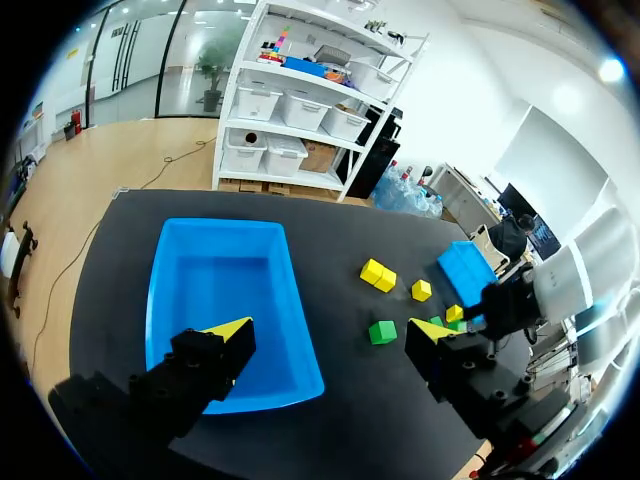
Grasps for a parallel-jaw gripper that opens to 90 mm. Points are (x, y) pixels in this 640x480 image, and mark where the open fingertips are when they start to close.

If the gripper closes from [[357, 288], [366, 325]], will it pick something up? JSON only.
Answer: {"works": false, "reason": "finger_hits_object"}

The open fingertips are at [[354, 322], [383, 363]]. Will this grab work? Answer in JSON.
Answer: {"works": false, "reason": "slips"}

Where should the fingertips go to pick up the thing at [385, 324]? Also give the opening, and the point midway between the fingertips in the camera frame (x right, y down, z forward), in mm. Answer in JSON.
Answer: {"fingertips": [[376, 313], [384, 357]], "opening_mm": 77, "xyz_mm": [81, 144, 309]}

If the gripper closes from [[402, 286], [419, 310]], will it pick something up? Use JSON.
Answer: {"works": false, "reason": "misses"}

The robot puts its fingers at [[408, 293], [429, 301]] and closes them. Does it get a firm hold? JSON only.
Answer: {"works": true}

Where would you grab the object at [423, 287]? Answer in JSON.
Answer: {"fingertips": [[410, 281], [426, 304]]}

